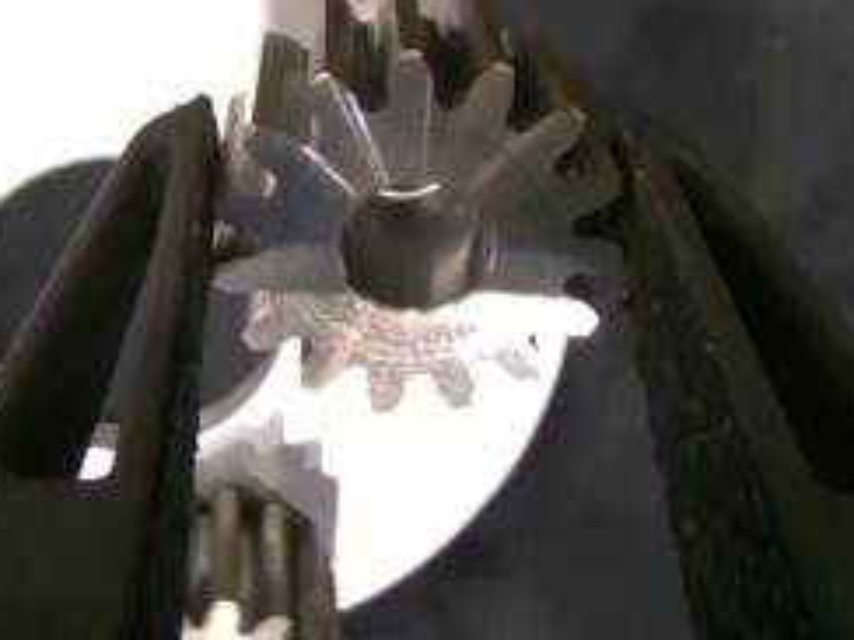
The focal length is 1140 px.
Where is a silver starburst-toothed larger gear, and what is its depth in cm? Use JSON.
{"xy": [421, 267], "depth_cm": 11.6}
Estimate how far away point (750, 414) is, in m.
0.083
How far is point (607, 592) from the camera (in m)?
0.206
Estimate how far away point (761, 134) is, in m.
0.173
